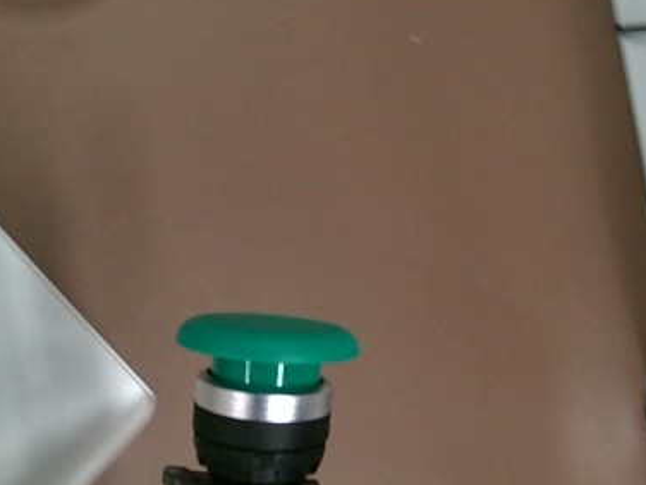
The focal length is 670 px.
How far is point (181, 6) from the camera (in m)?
0.45
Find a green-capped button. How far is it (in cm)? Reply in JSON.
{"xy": [267, 353], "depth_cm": 13.2}
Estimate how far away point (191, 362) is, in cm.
42.7
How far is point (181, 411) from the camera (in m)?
0.42
